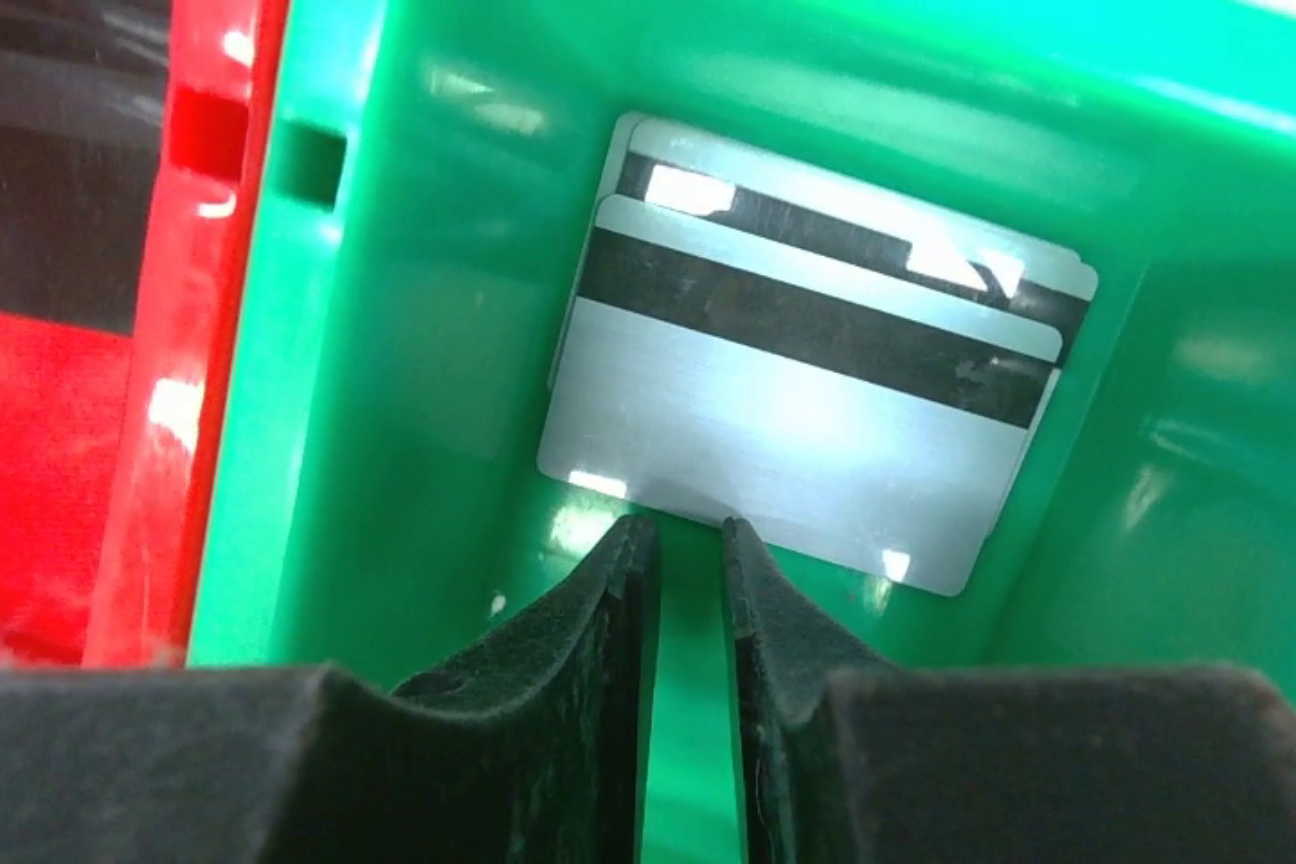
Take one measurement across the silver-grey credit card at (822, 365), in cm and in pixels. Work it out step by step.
Actual size ≈ 8.7 cm
Edge pixels: (576, 288), (1033, 431)
Size in the image = √((1033 − 576)² + (431 − 288)²) = 479 px
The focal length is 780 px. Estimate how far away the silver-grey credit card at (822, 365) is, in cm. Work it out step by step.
Depth = focal length × actual size ÷ size in the image = 780 × 8.7 ÷ 479 = 14.2 cm
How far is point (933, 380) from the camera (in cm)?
14.0
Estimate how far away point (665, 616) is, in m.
0.156
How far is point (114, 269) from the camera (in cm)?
14.9
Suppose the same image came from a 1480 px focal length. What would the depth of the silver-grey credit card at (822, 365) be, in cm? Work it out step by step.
Depth = focal length × actual size ÷ size in the image = 1480 × 8.7 ÷ 479 = 26.9 cm
